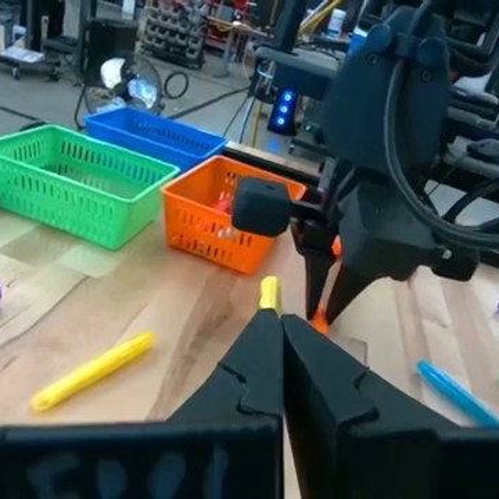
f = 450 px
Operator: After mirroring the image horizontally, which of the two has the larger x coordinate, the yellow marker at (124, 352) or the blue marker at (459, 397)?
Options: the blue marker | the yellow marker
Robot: the yellow marker
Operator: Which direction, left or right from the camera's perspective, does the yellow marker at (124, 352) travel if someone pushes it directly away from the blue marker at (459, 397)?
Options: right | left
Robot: left
